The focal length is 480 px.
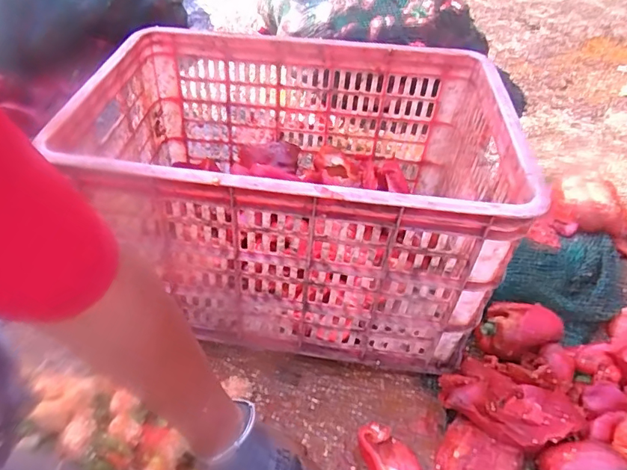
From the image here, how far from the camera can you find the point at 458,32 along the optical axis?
1100mm

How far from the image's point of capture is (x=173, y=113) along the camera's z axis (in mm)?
798

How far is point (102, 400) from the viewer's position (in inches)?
22.49

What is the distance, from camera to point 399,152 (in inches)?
32.92

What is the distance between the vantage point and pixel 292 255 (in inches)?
21.10

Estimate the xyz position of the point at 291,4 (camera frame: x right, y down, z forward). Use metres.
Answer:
(-0.053, -0.541, 1.106)

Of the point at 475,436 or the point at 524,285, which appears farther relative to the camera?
the point at 524,285

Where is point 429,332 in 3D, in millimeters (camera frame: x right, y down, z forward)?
(139, 119, 609)

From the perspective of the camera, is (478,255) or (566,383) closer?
(478,255)

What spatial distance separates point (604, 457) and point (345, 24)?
877 millimetres

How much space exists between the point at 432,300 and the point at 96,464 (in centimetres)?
41.5

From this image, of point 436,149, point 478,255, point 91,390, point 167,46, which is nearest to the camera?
point 478,255

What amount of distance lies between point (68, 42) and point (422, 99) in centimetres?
97.0

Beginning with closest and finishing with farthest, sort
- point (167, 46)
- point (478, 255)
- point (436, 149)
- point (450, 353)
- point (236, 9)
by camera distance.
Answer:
point (478, 255) < point (450, 353) < point (167, 46) < point (436, 149) < point (236, 9)

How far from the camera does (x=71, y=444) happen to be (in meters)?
0.520

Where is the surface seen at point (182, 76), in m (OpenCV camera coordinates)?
(-0.214, -0.258, 0.758)

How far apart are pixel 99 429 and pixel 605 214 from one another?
846 mm

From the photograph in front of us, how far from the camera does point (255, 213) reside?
493 mm

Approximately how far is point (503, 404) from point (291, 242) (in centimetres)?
32.0

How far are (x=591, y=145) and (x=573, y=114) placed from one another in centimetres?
12.0

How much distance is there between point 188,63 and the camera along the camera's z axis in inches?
29.15

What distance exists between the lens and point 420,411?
2.107 ft
